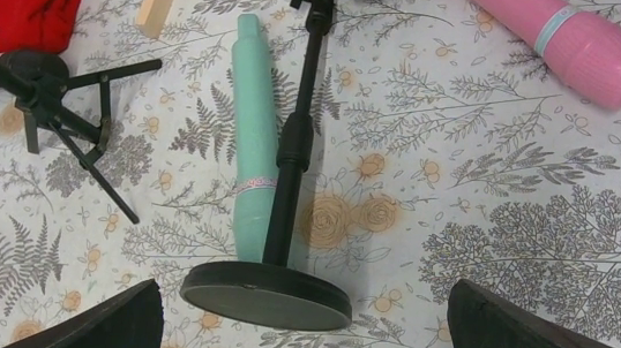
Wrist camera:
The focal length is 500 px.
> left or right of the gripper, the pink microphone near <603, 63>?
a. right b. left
a
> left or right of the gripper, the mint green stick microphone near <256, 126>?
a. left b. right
a
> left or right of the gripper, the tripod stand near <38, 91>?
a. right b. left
b
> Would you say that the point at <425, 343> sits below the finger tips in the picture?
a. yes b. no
a
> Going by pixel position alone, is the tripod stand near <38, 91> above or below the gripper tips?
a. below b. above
b
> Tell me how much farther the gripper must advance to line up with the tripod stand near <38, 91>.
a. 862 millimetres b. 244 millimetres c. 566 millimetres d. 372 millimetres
b
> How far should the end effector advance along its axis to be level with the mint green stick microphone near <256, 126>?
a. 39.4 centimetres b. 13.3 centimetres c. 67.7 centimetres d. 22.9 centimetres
d
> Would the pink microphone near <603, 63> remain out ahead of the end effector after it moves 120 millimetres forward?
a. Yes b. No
a
